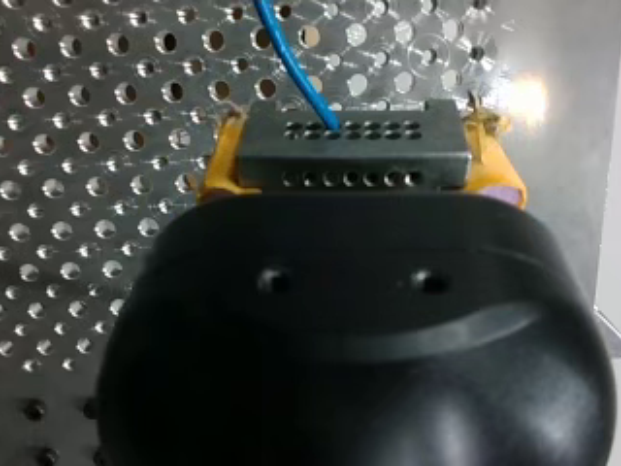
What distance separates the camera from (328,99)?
0.257 metres

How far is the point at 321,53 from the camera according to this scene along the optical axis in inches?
9.85

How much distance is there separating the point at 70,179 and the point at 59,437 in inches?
5.59

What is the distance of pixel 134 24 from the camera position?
249 millimetres

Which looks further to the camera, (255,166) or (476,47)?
(476,47)

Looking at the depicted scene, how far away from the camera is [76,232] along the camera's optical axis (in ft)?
0.912

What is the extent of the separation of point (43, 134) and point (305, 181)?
0.623ft

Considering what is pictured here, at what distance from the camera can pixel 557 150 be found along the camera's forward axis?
0.857 ft

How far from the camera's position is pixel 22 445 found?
0.316 metres

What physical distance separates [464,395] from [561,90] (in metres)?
0.222

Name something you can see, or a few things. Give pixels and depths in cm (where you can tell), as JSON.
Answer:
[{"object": "grey connector", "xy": [348, 146], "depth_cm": 11.8}, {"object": "blue cable", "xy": [290, 59]}]

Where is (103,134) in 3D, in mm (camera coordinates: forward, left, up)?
(263, 92, 44)

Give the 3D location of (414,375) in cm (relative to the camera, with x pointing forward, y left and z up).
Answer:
(6.8, -1.2, -1.7)

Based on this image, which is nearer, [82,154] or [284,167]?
[284,167]

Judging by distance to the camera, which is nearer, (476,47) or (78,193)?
(476,47)

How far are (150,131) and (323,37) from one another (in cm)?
8.6

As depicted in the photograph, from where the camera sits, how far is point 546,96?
25.4cm

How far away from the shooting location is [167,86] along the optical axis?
0.256 m
